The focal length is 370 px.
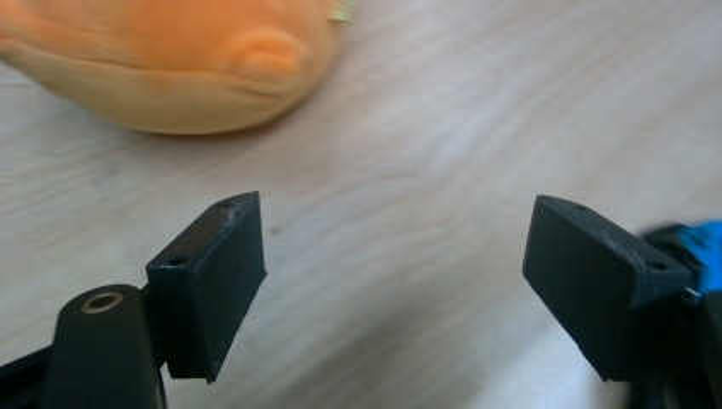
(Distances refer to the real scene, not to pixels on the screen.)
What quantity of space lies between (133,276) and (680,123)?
0.25m

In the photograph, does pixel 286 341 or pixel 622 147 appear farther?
pixel 622 147

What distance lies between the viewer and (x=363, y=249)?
0.15 metres

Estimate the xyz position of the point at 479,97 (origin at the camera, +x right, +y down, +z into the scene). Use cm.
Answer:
(5.7, -5.1, 17.7)

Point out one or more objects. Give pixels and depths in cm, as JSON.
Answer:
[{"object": "blue toy car", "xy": [693, 247], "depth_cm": 13.4}]

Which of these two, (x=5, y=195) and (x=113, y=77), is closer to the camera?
(x=113, y=77)

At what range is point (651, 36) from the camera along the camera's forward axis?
0.611ft

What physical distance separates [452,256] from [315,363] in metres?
0.07

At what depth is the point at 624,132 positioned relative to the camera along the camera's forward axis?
0.17m

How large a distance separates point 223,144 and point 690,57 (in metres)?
0.23

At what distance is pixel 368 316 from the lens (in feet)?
0.46

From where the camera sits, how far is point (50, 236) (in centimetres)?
16.2

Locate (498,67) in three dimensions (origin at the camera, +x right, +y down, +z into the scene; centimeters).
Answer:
(6.8, -6.9, 18.4)

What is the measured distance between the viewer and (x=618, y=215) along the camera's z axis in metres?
0.15

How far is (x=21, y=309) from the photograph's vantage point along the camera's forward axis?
0.491 feet

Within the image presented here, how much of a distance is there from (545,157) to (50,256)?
220 mm

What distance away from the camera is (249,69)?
13.4 centimetres

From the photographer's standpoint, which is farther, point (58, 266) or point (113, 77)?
point (58, 266)
